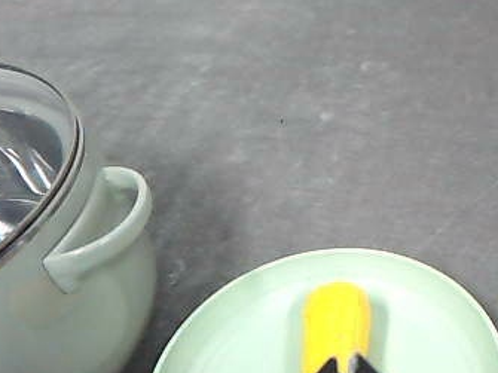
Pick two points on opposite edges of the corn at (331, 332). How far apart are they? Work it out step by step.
Actual size ≈ 3.7 cm
Opposite edges: (303, 332), (368, 334)
Size in pixels = √((368 - 303)² + (334 - 332)²) = 65 px
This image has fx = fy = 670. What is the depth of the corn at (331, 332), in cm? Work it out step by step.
Distance = focal length · actual size / size in pixels = 670 · 3.7 / 65 = 38.1 cm
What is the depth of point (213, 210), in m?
0.517
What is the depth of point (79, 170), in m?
0.350
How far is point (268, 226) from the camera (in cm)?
49.6
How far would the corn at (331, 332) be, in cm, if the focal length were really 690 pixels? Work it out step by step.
Distance = focal length · actual size / size in pixels = 690 · 3.7 / 65 = 39.3 cm
